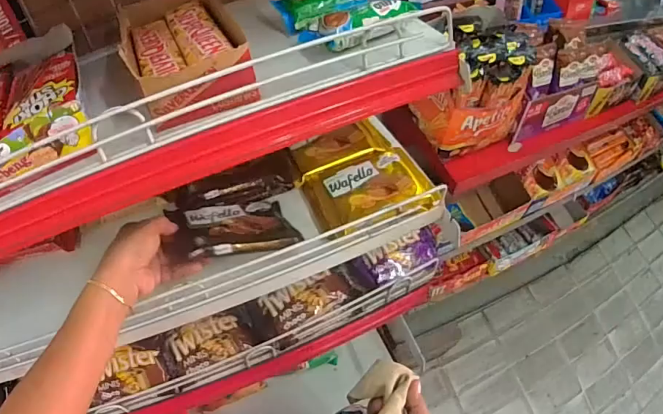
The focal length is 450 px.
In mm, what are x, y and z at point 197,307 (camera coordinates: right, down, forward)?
(-143, 110, 465)

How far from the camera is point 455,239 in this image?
0.57m

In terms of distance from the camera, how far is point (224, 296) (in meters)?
0.47

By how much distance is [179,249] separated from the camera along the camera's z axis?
442mm

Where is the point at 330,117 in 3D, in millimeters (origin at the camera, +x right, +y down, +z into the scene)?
(1, -78, 395)

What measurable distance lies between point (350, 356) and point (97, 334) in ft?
2.55

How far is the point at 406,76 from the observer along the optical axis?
1.349 feet

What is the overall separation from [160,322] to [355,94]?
31.1cm

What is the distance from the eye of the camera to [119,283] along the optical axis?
36.7cm

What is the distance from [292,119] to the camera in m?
0.38

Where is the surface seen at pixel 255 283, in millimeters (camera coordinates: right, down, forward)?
(-82, 84, 482)

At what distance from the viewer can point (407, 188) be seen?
1.754ft

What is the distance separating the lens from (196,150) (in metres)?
0.35

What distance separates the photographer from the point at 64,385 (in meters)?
0.29
